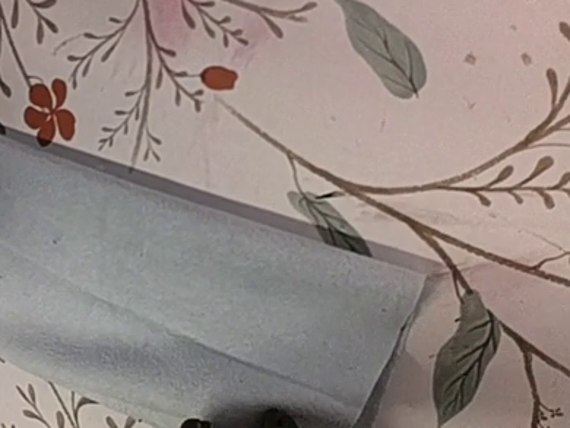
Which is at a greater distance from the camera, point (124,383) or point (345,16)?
point (124,383)
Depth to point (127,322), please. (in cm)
12 centimeters
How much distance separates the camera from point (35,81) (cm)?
12 centimeters
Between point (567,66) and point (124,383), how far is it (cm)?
12 centimeters
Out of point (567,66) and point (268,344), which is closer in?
point (567,66)
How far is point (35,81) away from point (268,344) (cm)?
9 centimeters
